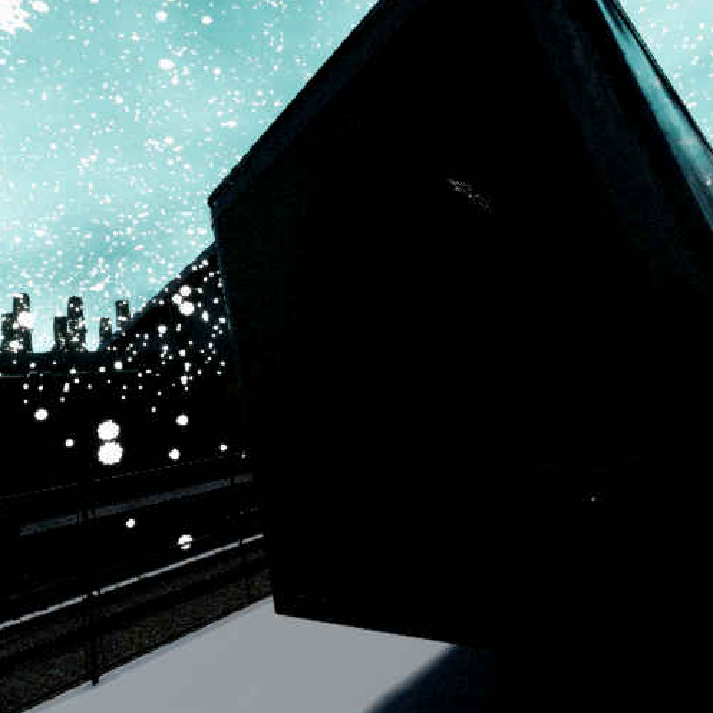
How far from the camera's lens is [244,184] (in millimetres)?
2996

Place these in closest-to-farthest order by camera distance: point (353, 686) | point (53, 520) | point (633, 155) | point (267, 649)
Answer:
point (633, 155) → point (353, 686) → point (267, 649) → point (53, 520)

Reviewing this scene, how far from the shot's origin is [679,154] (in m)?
1.72

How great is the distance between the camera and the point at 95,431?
35.3 feet

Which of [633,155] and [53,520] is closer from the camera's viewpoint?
[633,155]

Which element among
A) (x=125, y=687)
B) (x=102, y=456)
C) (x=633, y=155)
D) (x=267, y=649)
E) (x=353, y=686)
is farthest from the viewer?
(x=267, y=649)

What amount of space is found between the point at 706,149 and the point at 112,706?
741cm

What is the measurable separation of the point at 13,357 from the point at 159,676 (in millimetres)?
25206

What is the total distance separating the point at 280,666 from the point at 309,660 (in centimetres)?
35

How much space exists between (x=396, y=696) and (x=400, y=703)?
0.11 m

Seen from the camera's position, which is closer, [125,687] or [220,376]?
[125,687]

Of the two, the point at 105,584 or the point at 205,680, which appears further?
the point at 105,584

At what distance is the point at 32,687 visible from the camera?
5288 millimetres

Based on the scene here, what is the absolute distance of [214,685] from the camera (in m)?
5.38

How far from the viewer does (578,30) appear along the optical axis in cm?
155

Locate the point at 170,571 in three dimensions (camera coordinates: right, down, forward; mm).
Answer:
(-3752, 4184, 9290)

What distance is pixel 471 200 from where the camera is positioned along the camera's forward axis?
1.85m

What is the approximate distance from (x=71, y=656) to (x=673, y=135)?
7861mm

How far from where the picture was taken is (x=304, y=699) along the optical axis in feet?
15.5

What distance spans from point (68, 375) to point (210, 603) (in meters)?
23.3

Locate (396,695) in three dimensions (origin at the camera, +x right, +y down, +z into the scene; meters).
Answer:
(0.25, 2.33, 3.46)

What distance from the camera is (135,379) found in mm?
27981

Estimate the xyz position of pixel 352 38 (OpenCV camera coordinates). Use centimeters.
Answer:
(-3, -169, 228)
